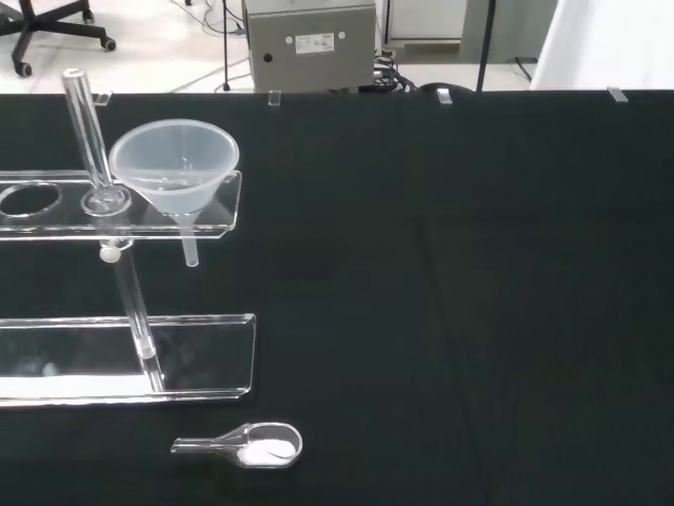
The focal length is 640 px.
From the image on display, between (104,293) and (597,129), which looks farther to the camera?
(597,129)

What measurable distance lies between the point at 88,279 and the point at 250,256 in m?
0.170

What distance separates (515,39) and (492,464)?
1.899 metres

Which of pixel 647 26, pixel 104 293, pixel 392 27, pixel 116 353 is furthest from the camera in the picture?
pixel 392 27

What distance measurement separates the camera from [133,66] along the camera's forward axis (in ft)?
7.503

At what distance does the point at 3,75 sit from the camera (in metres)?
2.217

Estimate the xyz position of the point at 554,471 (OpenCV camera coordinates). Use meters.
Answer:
(0.175, 0.178, 0.530)

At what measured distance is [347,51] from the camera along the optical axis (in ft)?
5.686

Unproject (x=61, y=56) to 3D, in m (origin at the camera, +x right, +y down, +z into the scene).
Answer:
(-1.003, -0.714, 2.341)

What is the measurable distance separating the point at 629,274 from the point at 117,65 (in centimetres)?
204.5

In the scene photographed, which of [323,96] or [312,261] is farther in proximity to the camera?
[323,96]

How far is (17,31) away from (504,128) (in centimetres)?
216.9

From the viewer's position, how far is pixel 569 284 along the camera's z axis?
0.701m

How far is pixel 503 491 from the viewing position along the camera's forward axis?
515 mm

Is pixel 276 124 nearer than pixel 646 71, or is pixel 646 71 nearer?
pixel 276 124

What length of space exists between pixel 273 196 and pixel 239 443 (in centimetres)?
36.3

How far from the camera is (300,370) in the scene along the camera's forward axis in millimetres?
601

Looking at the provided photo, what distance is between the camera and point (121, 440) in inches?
21.35

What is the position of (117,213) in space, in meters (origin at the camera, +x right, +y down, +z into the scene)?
(-0.164, -0.030, 0.476)

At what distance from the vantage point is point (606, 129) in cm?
95.8

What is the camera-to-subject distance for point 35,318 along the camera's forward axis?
2.110ft

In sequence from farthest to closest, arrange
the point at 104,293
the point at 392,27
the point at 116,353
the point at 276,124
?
the point at 392,27 → the point at 276,124 → the point at 104,293 → the point at 116,353

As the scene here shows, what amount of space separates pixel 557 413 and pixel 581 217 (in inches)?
12.05
